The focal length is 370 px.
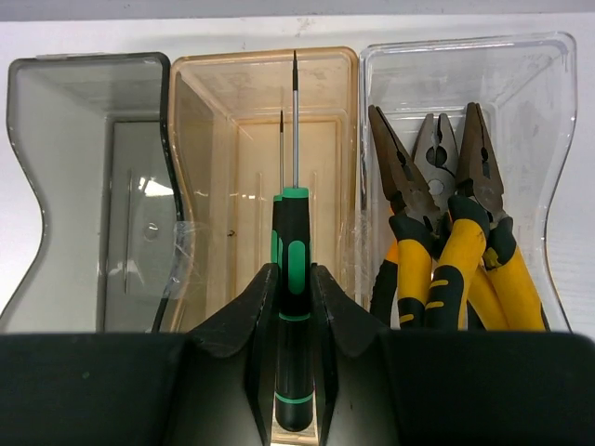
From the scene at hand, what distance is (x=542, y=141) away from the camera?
0.185m

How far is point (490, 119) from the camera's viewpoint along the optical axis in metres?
0.198

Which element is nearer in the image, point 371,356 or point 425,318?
point 371,356

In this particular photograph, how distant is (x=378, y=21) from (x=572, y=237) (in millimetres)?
160

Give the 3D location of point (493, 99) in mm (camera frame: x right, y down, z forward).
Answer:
(108, -66, 196)

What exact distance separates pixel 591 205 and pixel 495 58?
101 mm

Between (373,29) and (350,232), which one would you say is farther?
(373,29)

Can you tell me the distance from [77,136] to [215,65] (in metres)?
0.103

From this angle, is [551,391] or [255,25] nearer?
[551,391]

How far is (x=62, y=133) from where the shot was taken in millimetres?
198

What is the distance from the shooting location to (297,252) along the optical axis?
13.1 centimetres

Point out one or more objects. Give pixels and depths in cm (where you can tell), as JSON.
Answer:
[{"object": "orange-tinted bin", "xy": [325, 93], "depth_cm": 18.5}, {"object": "clear bin", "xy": [558, 111]}, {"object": "smoky bin", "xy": [84, 139], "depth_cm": 21.4}, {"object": "black-green screwdriver", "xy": [295, 237], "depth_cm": 13.2}]

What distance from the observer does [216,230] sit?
21.1 centimetres

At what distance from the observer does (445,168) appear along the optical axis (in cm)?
19.0

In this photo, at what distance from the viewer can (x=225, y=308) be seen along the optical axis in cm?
9.7

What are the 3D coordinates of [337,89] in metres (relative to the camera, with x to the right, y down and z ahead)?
(0.021, -0.065, 0.179)

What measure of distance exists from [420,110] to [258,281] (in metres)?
0.141

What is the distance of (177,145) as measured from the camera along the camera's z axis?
165 mm
